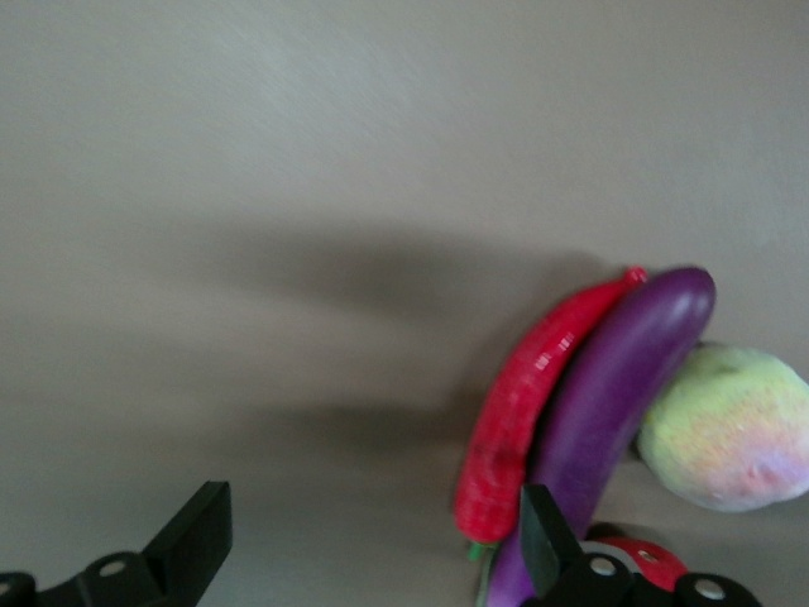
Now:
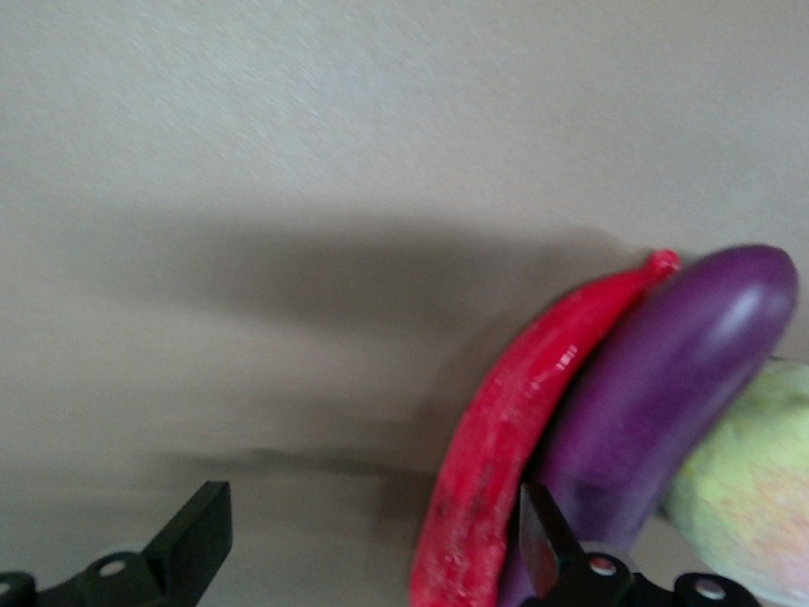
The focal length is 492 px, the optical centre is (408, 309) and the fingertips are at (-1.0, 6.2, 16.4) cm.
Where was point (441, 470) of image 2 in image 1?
[478, 420]
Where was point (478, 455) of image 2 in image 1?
[505, 408]
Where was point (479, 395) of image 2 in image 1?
[505, 366]
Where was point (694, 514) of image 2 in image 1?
[654, 448]
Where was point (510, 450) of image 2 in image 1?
[528, 405]
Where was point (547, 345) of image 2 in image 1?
[553, 333]
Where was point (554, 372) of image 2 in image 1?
[558, 351]
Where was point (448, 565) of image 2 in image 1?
[483, 486]
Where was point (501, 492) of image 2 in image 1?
[522, 433]
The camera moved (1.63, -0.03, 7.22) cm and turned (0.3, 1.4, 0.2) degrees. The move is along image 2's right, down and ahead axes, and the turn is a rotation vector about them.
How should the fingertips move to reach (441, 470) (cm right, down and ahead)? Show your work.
Match in image 1: (478, 420)
Lens distortion: small
Corrected for the turn = (478, 420) rotated by (-0.3, -1.4, -0.2) degrees = (466, 422)
Disparity in y = 422 - 470 = -48 px
Pixels from centre = 422 - 309 = 113 px
Depth = (focal length × move down - pixels from centre × move ahead) / disparity = (492 × (-0.03) - 113 × 7.22) / (-48) = (-14.76 - 815.86) / (-48) = -830.62 / (-48) = 17.3 cm
Right of the camera = (x - centre x) × depth / focal length = (441 - 408) × 17.3 / 492 = 1.2 cm
Down from the camera = (y - centre y) × depth / focal length = (470 - 309) × 17.3 / 492 = 5.7 cm
Offset = (right, down, depth) - fingertips = (1.2, 5.7, 17.3) - (-1.0, 6.2, 16.4) = (2.2, -0.5, 0.9) cm
Between the fingers? maybe
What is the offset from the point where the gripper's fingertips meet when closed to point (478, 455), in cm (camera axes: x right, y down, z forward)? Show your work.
Match in image 1: (505, 408)
Lens distortion: small
Corrected for the turn = (505, 408) rotated by (-0.3, -1.4, -0.2) degrees = (493, 410)
Disparity in y = 410 - 455 = -45 px
Pixels from centre = 410 - 309 = 101 px
Depth = (focal length × move down - pixels from centre × move ahead) / disparity = (492 × (-0.03) - 101 × 7.22) / (-45) = (-14.76 - 729.22) / (-45) = -743.98 / (-45) = 16.5 cm
Right of the camera = (x - centre x) × depth / focal length = (478 - 408) × 16.5 / 492 = 2.3 cm
Down from the camera = (y - centre y) × depth / focal length = (455 - 309) × 16.5 / 492 = 4.9 cm
Offset = (right, down, depth) - fingertips = (2.3, 4.9, 16.5) - (-1.0, 6.2, 16.4) = (3.3, -1.3, 0.1) cm
Between the fingers? maybe
